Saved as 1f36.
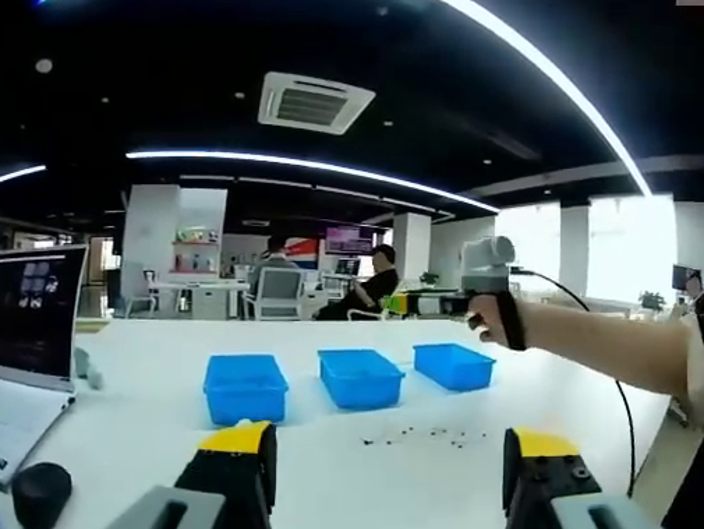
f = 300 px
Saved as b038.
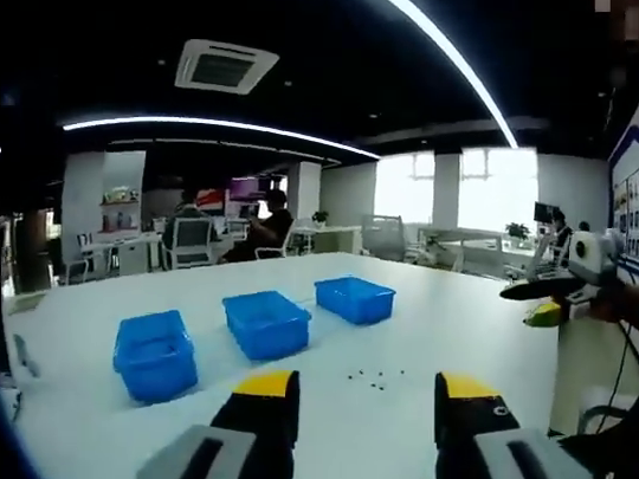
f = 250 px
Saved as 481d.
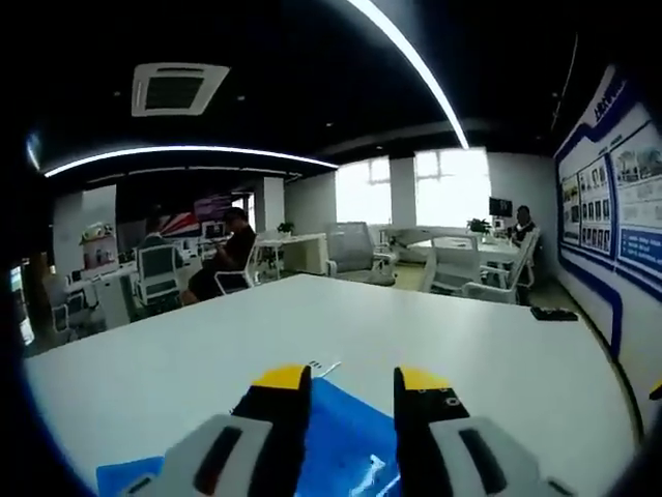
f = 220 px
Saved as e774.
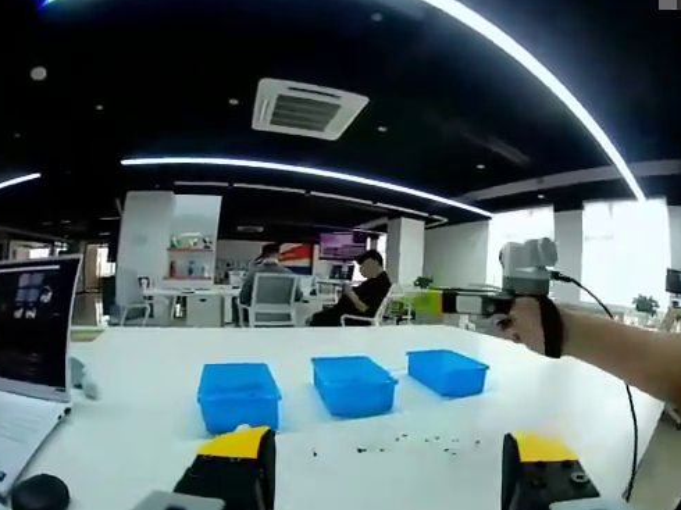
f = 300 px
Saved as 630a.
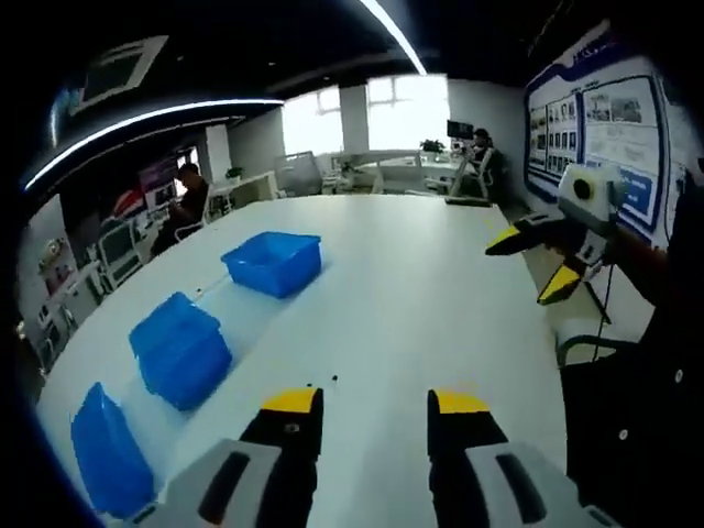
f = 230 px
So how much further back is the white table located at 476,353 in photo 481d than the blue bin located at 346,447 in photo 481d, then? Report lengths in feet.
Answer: 0.5 feet.
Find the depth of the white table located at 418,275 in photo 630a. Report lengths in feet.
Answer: 1.2 feet.
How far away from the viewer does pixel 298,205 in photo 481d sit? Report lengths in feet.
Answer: 19.5 feet.
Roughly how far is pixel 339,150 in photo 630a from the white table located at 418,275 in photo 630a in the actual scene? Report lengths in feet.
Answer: 16.1 feet.
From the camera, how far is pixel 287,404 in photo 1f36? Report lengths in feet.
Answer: 1.4 feet.
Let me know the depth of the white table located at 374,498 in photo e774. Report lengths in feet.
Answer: 0.7 feet.
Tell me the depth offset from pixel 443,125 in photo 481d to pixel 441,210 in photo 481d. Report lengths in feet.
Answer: 3.7 feet.
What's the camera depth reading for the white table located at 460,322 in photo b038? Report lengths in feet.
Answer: 1.5 feet.
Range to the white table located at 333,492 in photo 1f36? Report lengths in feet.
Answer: 0.7 feet.
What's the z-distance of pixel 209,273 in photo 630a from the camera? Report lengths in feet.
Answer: 1.4 feet.
